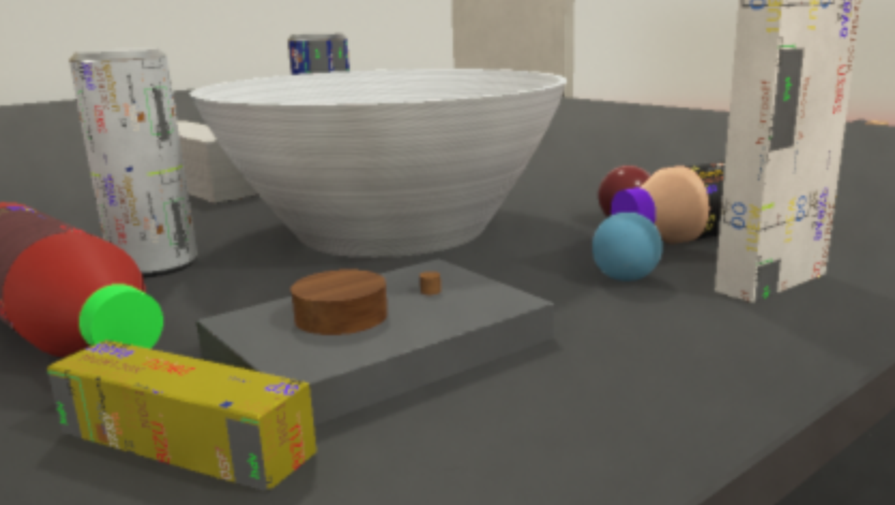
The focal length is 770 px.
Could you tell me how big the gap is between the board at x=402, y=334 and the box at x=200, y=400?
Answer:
0.7 centimeters.
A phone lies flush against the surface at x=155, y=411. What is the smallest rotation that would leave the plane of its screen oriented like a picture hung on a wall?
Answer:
0°.
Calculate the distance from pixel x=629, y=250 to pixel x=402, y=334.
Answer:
15.2 centimeters.
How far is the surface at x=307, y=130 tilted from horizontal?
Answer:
69°.
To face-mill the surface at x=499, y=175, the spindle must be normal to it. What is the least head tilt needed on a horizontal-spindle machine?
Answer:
32°.
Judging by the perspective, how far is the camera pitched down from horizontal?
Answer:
17°.
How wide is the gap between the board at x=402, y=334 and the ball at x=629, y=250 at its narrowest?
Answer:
7.0 centimeters.
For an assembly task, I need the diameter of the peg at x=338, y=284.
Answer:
4.3 centimeters.
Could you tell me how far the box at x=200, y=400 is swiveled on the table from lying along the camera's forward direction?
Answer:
62°.
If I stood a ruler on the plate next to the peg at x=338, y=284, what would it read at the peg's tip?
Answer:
1.6 centimeters.
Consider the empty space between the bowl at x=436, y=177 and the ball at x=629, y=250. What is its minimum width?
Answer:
7.6 centimeters.
